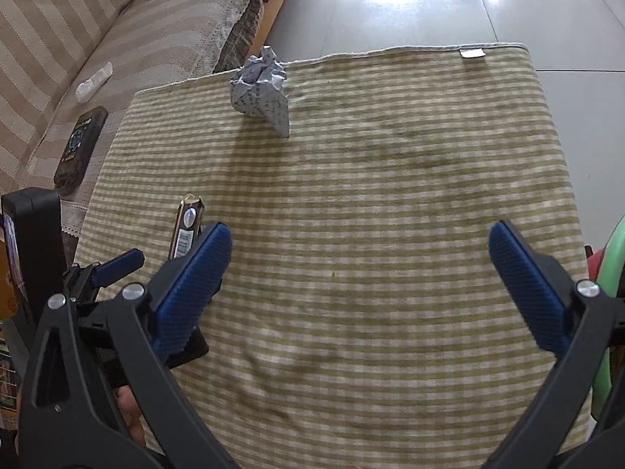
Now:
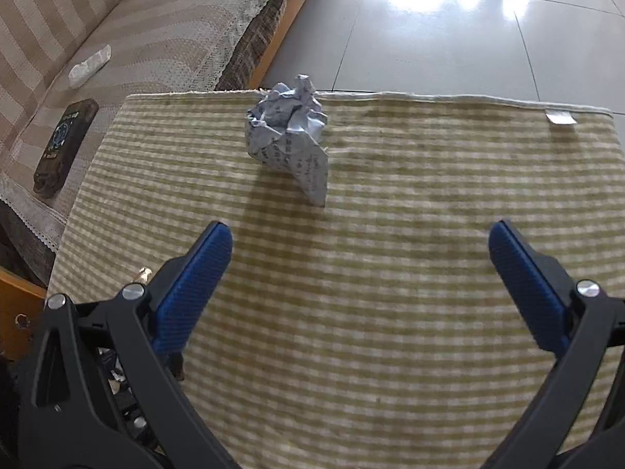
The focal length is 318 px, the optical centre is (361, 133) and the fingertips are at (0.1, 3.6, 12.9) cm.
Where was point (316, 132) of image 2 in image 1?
[278, 83]
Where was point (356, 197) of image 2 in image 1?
[311, 127]
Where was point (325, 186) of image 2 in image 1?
[288, 121]
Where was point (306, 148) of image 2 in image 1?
[270, 92]
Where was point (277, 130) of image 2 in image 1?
[250, 84]
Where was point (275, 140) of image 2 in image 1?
[248, 89]
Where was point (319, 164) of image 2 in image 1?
[281, 104]
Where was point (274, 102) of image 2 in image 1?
[248, 67]
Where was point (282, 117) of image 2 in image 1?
[254, 76]
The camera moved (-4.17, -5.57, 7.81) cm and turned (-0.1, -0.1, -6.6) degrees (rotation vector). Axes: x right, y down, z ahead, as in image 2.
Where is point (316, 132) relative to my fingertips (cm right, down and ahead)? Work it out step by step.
Same point in image 1: (278, 83)
Lens distortion: small
Without the rotation = (278, 83) rotated by (0.1, 0.1, 6.6) degrees = (285, 73)
Disparity in y = 73 - 132 = -59 px
Pixels from centre = 73 - 133 = -60 px
Depth = (focal length × move down - pixels from centre × move ahead) / disparity = (318 × (-5.57) - (-60) × 7.81) / (-59) = (-1771.26 - (-468.6)) / (-59) = -1302.66 / (-59) = 22.1 cm
Right of the camera = (x - centre x) × depth / focal length = (316 - 361) × 22.1 / 318 = -3.1 cm
Down from the camera = (y - centre y) × depth / focal length = (132 - 133) × 22.1 / 318 = -0.1 cm
From the fingertips = (right, down, depth) - fingertips = (-3.1, -0.1, 22.1) - (0.1, 3.6, 12.9) = (-3.2, -3.7, 9.2) cm
Between the fingers? no
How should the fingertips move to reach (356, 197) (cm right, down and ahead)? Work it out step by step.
Same point in image 1: (311, 127)
Lens distortion: small
Without the rotation = (311, 127) rotated by (0.1, 0.1, 6.6) degrees = (313, 121)
Disparity in y = 121 - 197 = -76 px
Pixels from centre = 121 - 133 = -12 px
Depth = (focal length × move down - pixels from centre × move ahead) / disparity = (318 × (-5.57) - (-12) × 7.81) / (-76) = (-1771.26 - (-93.72)) / (-76) = -1677.54 / (-76) = 22.1 cm
Right of the camera = (x - centre x) × depth / focal length = (356 - 361) × 22.1 / 318 = -0.3 cm
Down from the camera = (y - centre y) × depth / focal length = (197 - 133) × 22.1 / 318 = 4.4 cm
From the fingertips = (right, down, depth) - fingertips = (-0.3, 4.4, 22.1) - (0.1, 3.6, 12.9) = (-0.4, 0.8, 9.2) cm
Between the fingers? no
